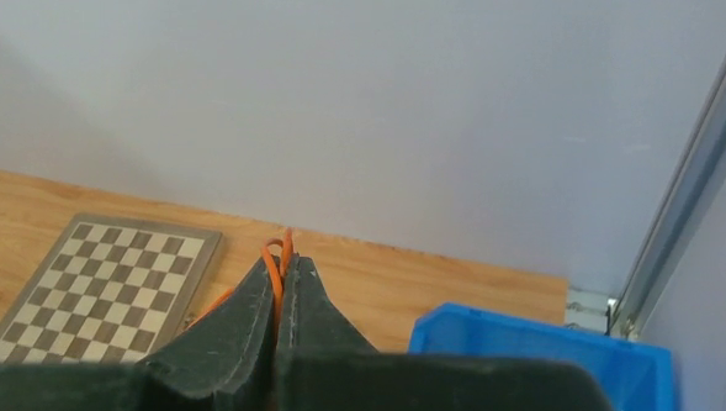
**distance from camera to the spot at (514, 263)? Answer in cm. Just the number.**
71.3

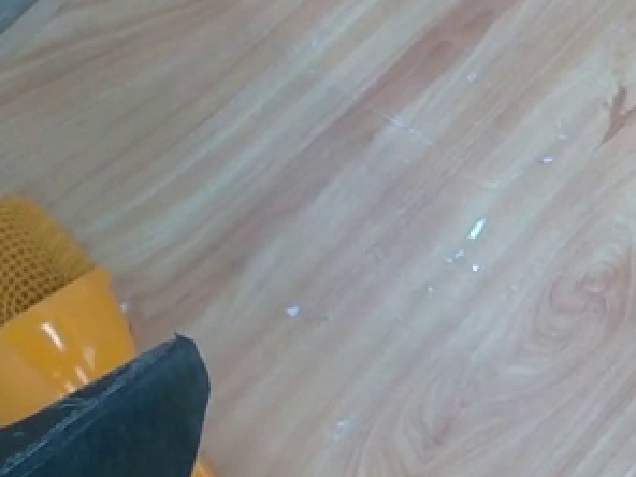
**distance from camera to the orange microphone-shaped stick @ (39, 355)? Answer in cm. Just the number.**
24.5

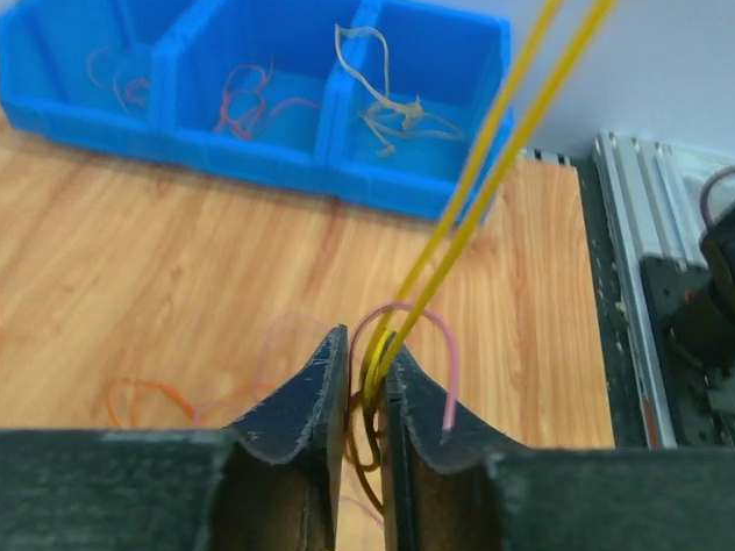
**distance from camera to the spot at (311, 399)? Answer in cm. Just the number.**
9.2

